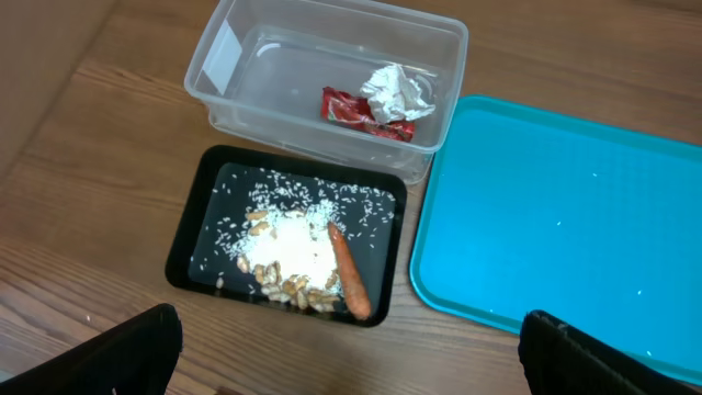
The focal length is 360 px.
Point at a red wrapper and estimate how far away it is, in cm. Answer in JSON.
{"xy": [344, 108], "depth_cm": 48.9}
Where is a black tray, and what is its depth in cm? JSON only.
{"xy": [225, 160], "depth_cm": 49.3}
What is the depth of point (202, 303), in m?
0.444
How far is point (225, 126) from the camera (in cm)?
47.5
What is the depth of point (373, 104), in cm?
45.9
